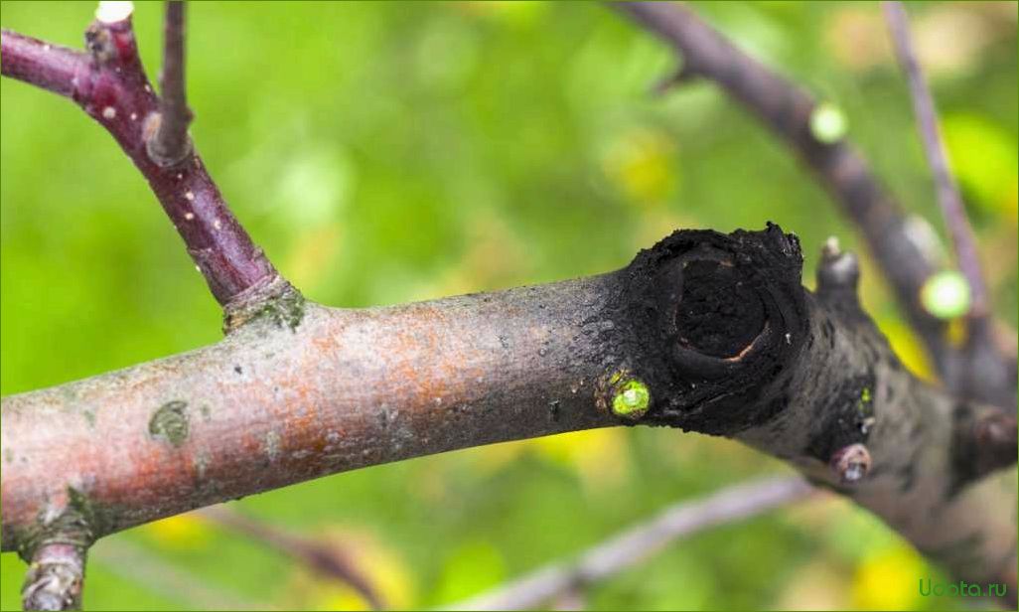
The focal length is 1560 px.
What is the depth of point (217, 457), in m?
0.300
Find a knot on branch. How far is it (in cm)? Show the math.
Position in the image: (715, 328)
Edges: (691, 429), (738, 231)
Size in the image = √((738 − 691)² + (429 − 231)²) = 204 px
Physical size ≈ 4.0 cm
Distance from the camera = focal length × physical size / size in the image = 1560 × 4.0 / 204 = 30.6 cm
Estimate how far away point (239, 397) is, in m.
0.301
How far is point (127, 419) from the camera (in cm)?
29.7
